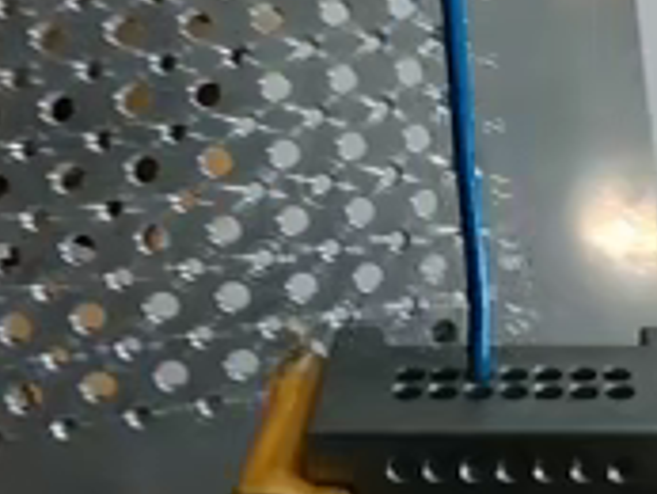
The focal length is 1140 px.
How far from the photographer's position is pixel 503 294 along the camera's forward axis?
1.124ft

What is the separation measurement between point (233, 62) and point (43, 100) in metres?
0.053

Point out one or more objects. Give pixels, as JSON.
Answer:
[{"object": "black connector", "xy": [514, 416]}]

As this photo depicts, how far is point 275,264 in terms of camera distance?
1.114 feet

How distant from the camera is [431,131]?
0.340m

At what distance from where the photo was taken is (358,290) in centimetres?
34.1

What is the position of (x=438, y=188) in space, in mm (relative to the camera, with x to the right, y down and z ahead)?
(33, -18, 340)

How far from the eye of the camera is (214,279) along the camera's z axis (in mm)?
339

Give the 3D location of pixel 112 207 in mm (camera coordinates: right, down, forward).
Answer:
(-61, -11, 339)

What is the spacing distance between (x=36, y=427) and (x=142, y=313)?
0.141ft

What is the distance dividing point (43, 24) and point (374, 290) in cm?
11.9

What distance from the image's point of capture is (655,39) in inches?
13.92

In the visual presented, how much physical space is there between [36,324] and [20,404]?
23 mm

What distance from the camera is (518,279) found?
34.3 centimetres

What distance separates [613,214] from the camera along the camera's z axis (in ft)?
1.126
